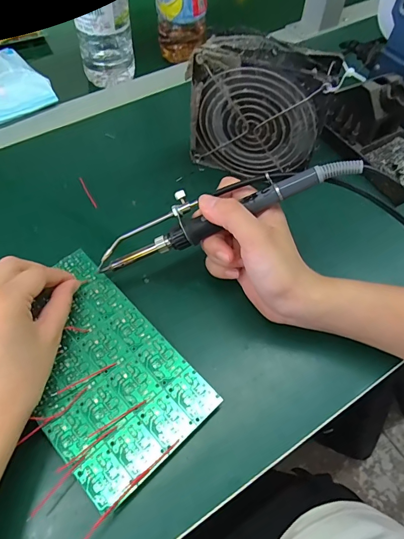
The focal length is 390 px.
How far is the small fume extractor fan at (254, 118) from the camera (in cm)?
35.8
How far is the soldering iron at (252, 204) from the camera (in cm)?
29.2
